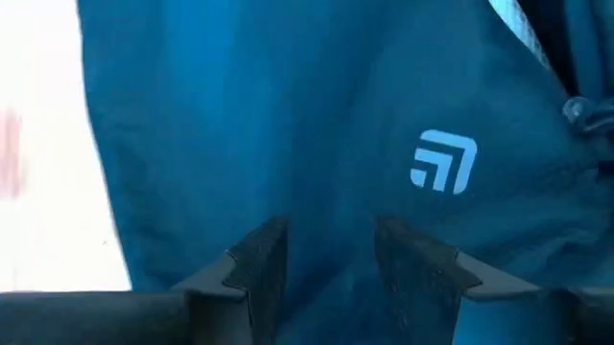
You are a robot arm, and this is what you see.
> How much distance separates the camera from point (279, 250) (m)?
about 0.085 metres
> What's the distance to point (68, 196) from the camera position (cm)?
about 25.2 centimetres
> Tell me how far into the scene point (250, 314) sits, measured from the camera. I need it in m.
about 0.059 metres
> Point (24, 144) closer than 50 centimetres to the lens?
yes
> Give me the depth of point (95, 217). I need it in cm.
about 24.3 centimetres
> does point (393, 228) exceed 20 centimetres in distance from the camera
no
